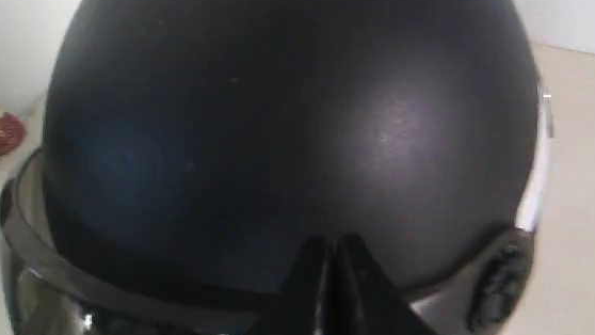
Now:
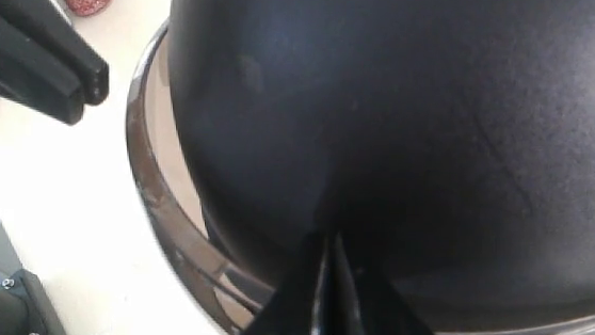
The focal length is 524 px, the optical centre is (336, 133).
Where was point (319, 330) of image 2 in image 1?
on the gripper
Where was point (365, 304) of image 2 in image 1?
on the gripper
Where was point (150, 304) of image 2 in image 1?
out of view
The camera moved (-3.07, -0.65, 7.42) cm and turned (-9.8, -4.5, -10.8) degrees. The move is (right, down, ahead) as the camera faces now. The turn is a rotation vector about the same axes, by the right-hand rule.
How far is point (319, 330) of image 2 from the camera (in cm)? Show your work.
Match in image 1: it moves with the camera, so can't triangulate
Depth ≈ 8.1 cm
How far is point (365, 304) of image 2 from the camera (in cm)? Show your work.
Match in image 1: it moves with the camera, so can't triangulate
Depth ≈ 8.6 cm
